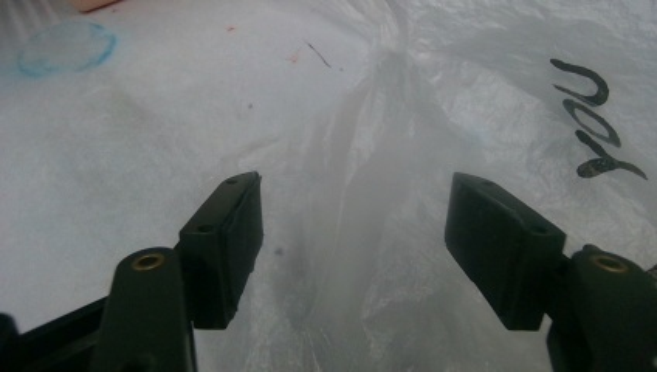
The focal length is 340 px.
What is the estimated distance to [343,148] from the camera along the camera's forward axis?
5.51 inches

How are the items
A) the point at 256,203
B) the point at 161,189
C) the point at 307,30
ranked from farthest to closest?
the point at 307,30 > the point at 161,189 > the point at 256,203

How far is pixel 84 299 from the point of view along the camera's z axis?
4.38 inches

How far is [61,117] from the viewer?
15.1 cm

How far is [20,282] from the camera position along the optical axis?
11.4cm

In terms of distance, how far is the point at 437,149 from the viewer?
0.454 feet

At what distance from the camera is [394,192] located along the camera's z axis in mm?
128

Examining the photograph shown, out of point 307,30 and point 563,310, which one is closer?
point 563,310

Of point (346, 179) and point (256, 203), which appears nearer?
point (256, 203)

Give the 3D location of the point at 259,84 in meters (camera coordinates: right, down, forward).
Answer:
(-0.032, -0.049, 0.160)

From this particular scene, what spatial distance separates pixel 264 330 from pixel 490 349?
6.9cm

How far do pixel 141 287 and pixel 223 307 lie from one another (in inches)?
0.73

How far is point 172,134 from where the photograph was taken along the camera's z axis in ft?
0.477

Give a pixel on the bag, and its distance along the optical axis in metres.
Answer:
(372, 155), 0.138 metres

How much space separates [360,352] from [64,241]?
112mm

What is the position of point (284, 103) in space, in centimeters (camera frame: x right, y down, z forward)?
(-2.0, -3.8, 15.4)

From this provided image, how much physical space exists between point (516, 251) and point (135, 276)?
0.253ft

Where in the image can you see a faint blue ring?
[67, 47]

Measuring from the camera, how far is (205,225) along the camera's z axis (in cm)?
7.4
